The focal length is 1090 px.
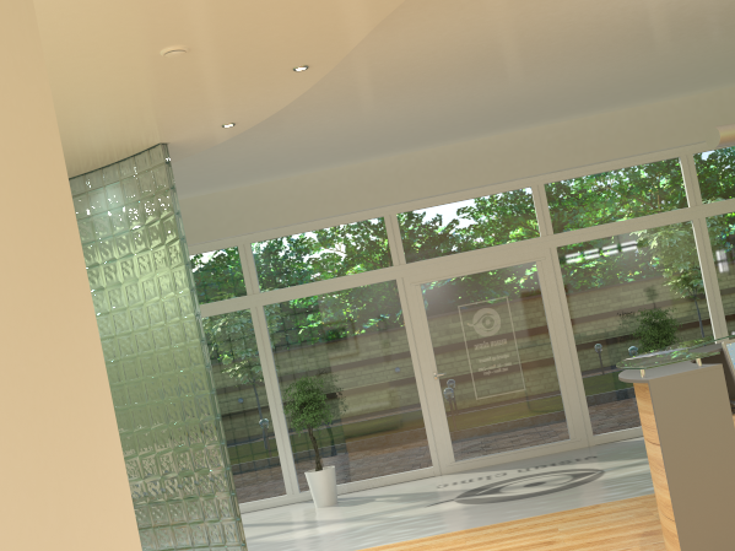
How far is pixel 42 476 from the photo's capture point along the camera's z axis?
255 centimetres

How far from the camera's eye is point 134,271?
8.88 metres

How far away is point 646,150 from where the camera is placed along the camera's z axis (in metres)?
11.7

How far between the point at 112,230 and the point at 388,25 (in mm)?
3155

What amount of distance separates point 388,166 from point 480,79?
9.71 feet

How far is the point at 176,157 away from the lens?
915cm

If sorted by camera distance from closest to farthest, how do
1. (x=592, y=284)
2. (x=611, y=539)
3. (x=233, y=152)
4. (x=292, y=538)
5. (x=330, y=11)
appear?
(x=330, y=11), (x=611, y=539), (x=292, y=538), (x=233, y=152), (x=592, y=284)

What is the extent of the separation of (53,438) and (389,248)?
30.8 ft

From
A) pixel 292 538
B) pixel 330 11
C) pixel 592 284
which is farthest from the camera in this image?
pixel 592 284

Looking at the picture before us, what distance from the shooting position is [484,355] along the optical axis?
11.8 metres

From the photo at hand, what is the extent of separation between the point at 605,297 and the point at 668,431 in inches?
264

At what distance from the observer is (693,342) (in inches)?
259

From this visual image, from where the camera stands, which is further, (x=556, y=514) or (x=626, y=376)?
(x=556, y=514)

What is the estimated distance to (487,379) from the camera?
11802mm

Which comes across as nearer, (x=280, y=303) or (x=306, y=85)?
(x=306, y=85)

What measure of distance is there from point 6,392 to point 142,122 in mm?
5534

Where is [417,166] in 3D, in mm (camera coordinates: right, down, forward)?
(548, -1176, 11859)

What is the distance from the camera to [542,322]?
38.6ft

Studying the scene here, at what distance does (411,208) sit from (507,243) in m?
1.12

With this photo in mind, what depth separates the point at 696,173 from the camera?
11701mm

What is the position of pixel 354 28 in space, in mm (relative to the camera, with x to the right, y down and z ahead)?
(-75, -1445, 6521)

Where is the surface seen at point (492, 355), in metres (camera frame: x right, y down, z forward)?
(1.37, 0.87, 11.81)

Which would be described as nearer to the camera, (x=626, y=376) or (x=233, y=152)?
(x=626, y=376)
